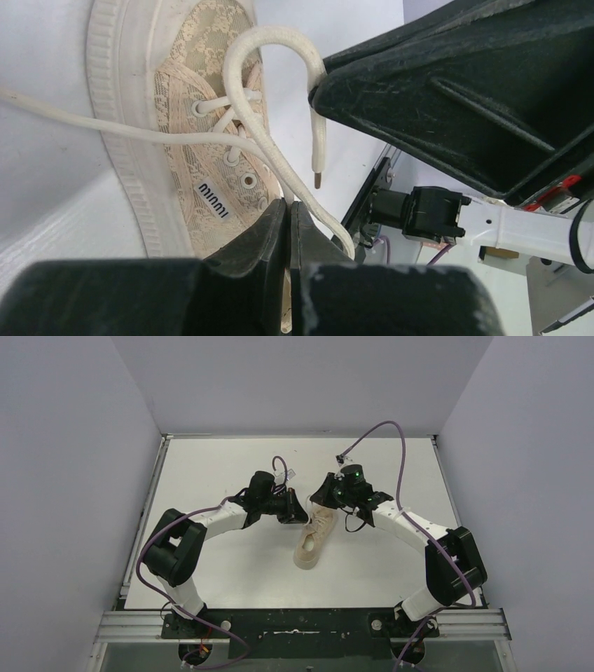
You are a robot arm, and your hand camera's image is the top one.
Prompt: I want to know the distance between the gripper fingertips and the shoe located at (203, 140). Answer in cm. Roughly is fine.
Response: Approximately 6 centimetres.

